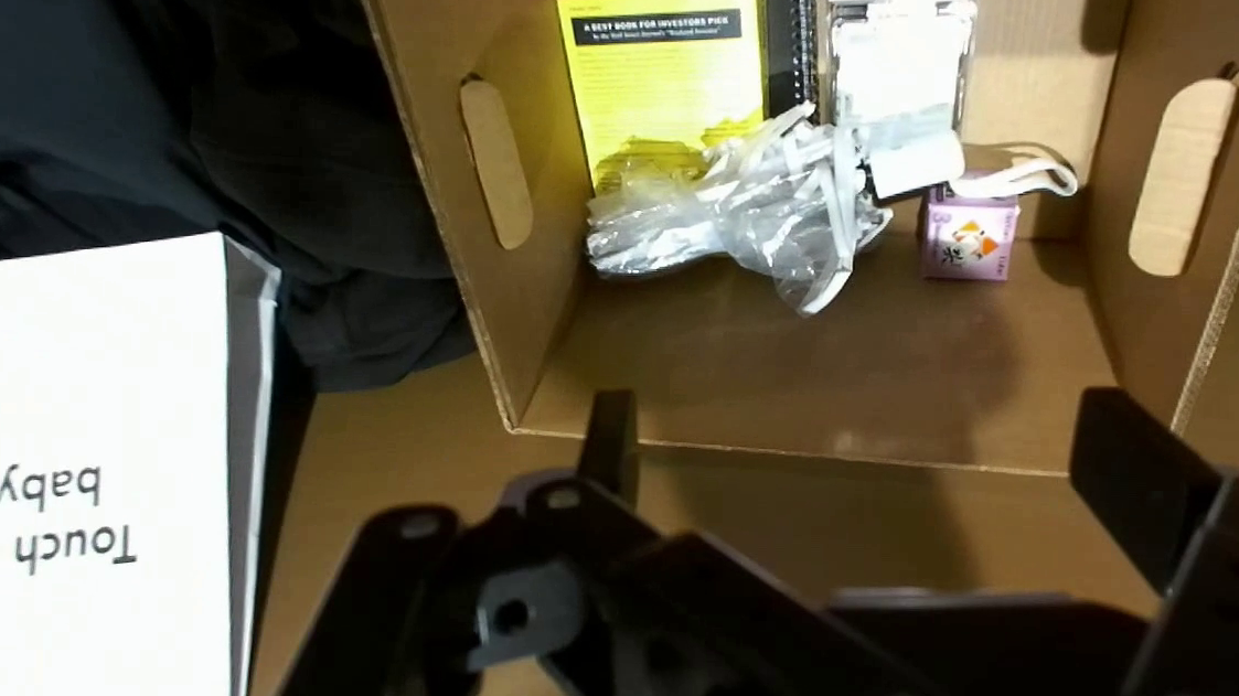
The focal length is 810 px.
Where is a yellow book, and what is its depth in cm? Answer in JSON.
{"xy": [663, 30], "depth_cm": 56.5}
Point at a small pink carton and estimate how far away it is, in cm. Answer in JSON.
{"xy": [967, 245], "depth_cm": 59.9}
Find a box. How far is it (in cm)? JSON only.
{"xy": [932, 375], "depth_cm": 54.4}
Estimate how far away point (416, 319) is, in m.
0.550
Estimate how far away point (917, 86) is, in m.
0.577
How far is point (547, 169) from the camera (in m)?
0.566
